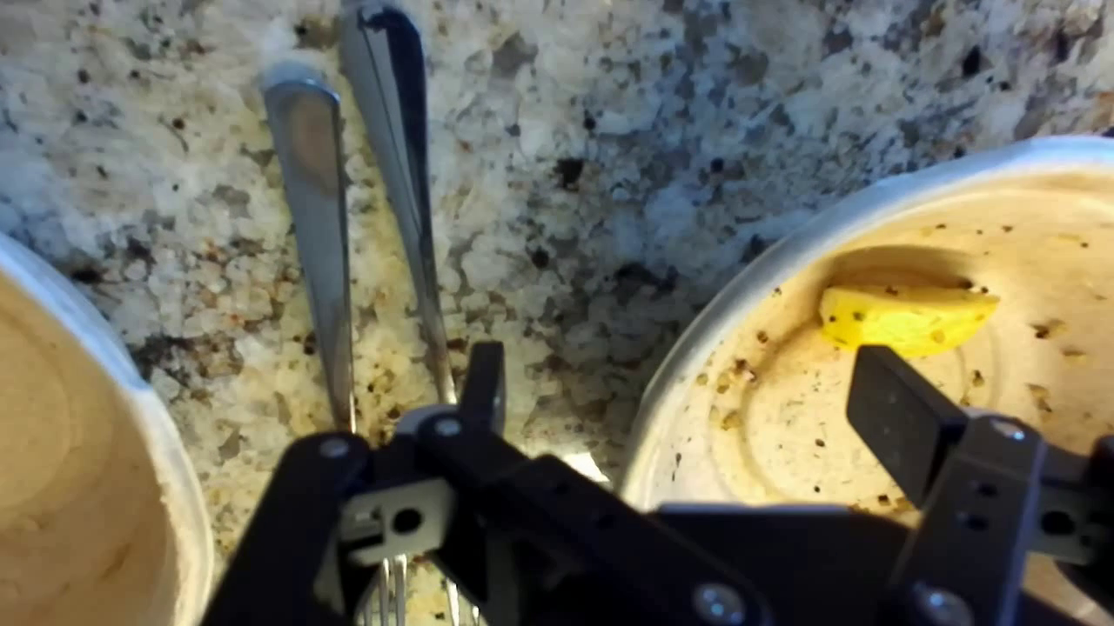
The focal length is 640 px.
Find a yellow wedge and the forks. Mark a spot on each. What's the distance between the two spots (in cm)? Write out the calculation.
Yellow wedge: at (909, 316), depth ≈ 19.4 cm
Forks: at (313, 191), depth ≈ 18.8 cm
Difference across the image ≈ 18.2 cm
Depth difference = 19.4 − 18.8 = 0.6 cm
Total distance = √(difference across the image² + depth difference²) = √(18.2² + 0.6²) = 18.2 cm
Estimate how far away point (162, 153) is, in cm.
18.0
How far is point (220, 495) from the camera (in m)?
0.222
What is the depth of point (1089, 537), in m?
0.113
